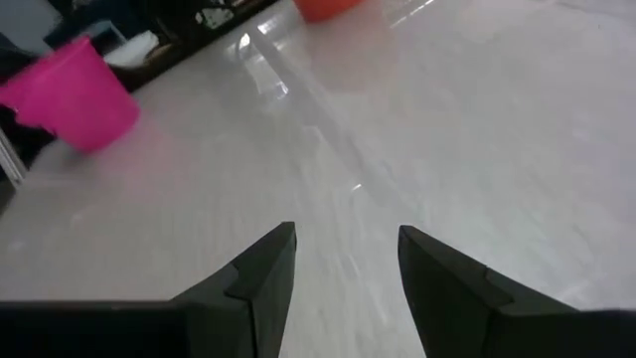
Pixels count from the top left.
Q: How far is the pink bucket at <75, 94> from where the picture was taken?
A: 42.2 cm
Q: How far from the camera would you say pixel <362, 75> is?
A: 32.7 cm
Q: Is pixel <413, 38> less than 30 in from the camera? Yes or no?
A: yes
